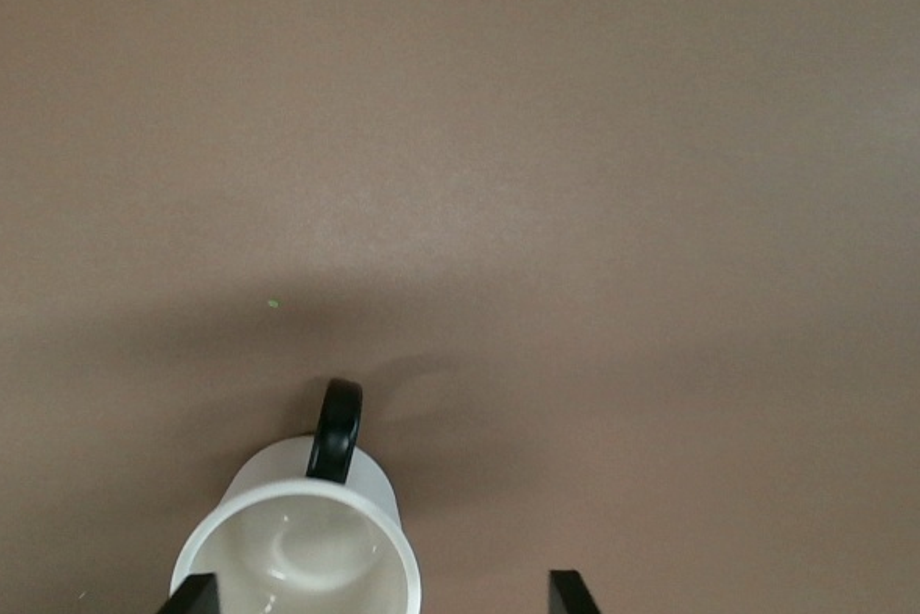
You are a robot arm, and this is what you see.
1. Quick one: is the cup at pixel 303,544 right or left of the gripper in the frame?
A. left
B. right
A
2. Can you confirm whether the black handle at pixel 338,422 is to the right of the gripper?
A. No
B. Yes
A
3. On the screen, which way vertically is the black handle at pixel 338,422 from the cup at pixel 303,544? Up or down?
A. up
B. down
A
